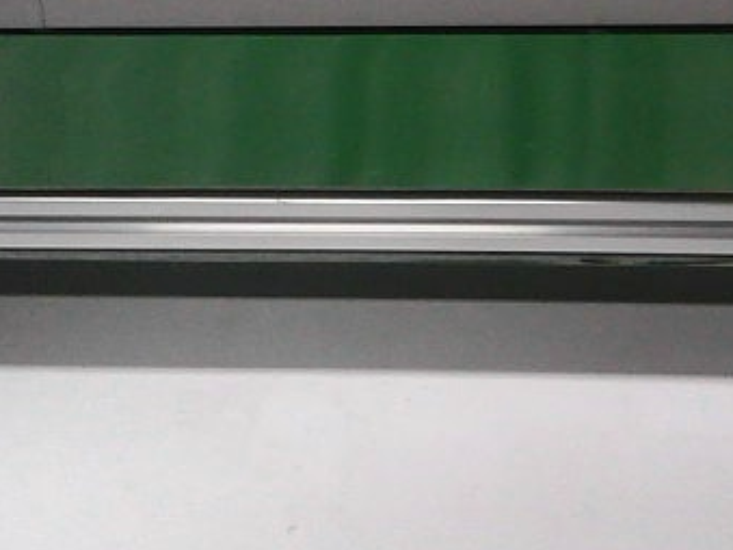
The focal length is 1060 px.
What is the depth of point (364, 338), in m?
0.394
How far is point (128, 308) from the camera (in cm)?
41.6
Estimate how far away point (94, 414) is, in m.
0.360
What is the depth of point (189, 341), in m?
0.396
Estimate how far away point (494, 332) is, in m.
0.399
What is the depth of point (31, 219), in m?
0.370
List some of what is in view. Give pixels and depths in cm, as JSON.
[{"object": "aluminium conveyor front rail", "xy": [364, 226], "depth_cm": 36.6}]
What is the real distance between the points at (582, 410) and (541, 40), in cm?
18.1
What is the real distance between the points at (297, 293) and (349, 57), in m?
0.112
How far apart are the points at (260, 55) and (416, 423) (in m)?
0.190
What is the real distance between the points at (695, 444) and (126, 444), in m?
0.184
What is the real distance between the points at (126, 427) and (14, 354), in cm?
6.8
